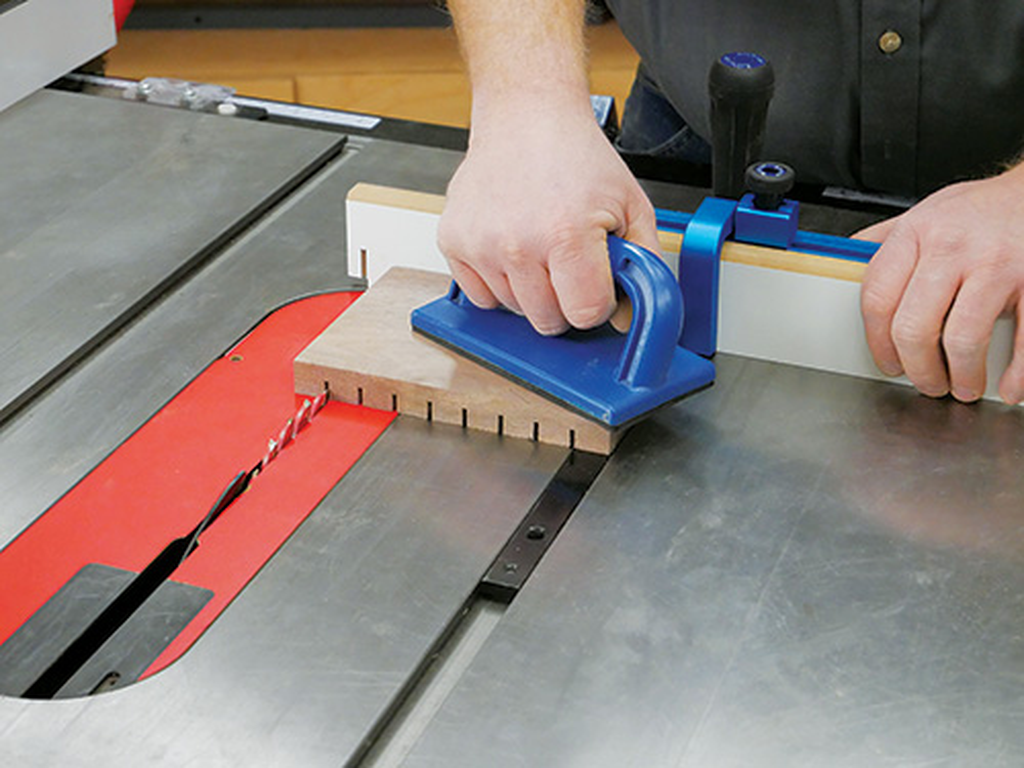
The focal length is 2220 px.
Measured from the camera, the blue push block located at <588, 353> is 123 cm away.
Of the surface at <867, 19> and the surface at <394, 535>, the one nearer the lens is the surface at <394, 535>.
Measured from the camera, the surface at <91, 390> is 126 cm away.
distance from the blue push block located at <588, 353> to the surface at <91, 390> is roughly 28 cm
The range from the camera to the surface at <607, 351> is 123 cm.
